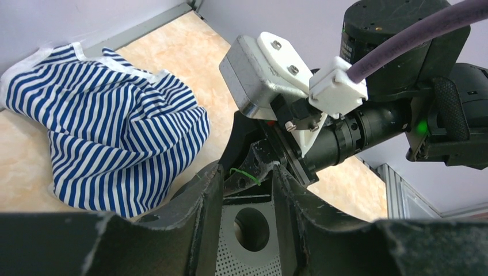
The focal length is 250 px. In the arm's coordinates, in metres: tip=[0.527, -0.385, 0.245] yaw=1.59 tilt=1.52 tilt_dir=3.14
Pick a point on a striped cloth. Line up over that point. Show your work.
Striped cloth: at (122, 117)
Going straight down, the gripper lands at: (248, 170)
Error right in the image ≈ -0.085 m
Error up in the image ≈ 0.134 m
Image right, in the arm's axes = (cos(yaw), sin(yaw)) = (cos(1.59), sin(1.59)) = (-0.019, 1.000)
Image up, in the arm's axes = (-sin(yaw), cos(yaw)) = (-1.000, -0.019)
Move = error right * image right + error up * image up = -0.085 * (-0.019, 1.000) + 0.134 * (-1.000, -0.019) = (-0.132, -0.088) m
Goal = tip + move = (0.527, -0.385) + (-0.132, -0.088) = (0.395, -0.473) m
Distance to move = sqrt((-0.132)^2 + (-0.088)^2) = 0.159 m
Lined up already (within 0.02 m)? 0.159 >= 0.02, so no
